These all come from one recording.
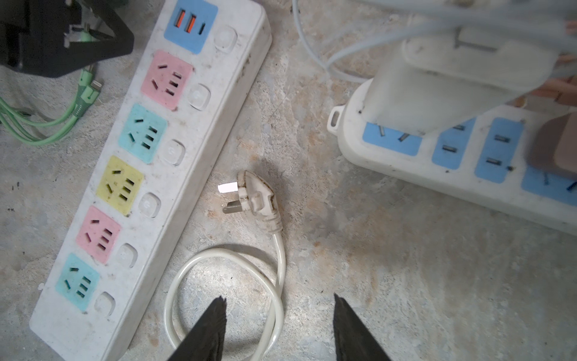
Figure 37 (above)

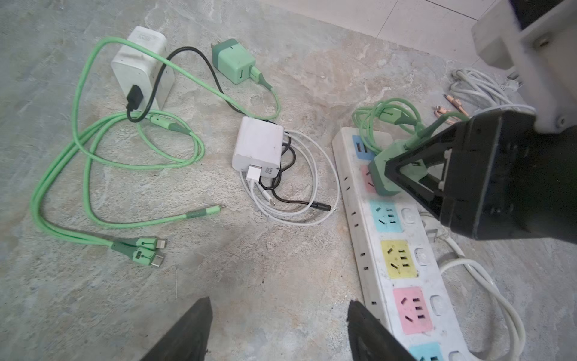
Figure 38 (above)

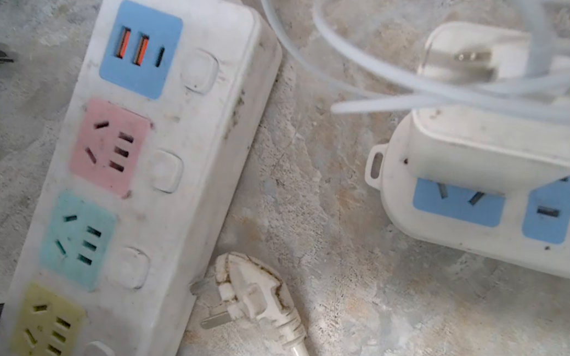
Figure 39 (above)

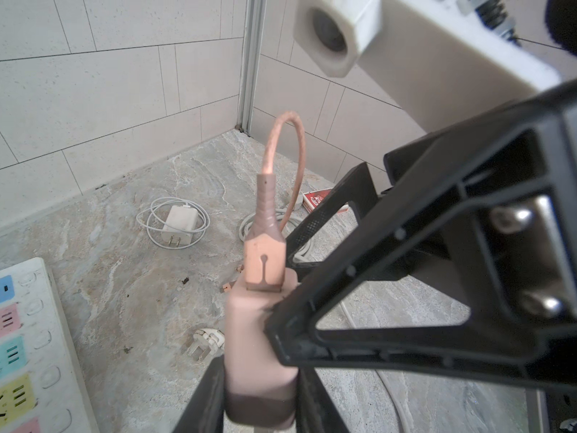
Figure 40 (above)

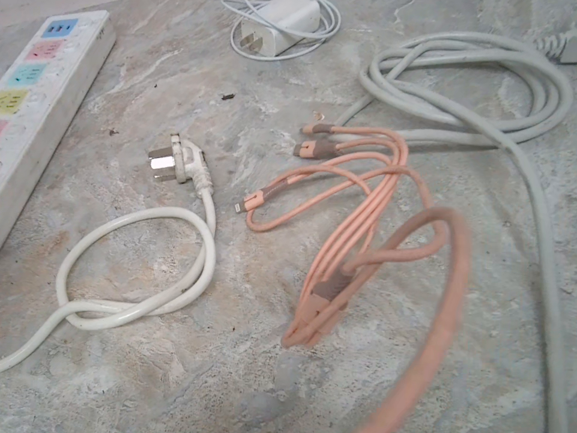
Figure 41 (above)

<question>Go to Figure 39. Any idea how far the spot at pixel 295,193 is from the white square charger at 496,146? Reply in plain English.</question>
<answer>It's about 11.5 cm.</answer>
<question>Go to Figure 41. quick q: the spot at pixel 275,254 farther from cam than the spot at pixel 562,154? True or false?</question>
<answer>False</answer>
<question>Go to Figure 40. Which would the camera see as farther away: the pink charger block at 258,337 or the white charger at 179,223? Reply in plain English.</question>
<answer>It's the white charger.</answer>
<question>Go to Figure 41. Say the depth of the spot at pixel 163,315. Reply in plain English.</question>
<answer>It's about 22.8 cm away.</answer>
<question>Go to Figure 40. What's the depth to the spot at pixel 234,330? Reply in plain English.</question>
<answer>Looks like 7.6 cm.</answer>
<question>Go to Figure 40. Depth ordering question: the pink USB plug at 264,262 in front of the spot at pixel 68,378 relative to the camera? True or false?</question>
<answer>True</answer>
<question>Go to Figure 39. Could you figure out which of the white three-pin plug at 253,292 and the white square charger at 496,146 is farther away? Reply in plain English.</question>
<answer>Farther: the white three-pin plug</answer>
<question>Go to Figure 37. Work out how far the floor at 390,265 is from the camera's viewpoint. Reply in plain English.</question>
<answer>Depth: 15.3 cm.</answer>
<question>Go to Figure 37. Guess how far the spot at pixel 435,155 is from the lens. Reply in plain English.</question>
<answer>12.2 cm or so.</answer>
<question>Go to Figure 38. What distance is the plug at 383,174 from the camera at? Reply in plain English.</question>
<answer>I'd say 22.0 cm.</answer>
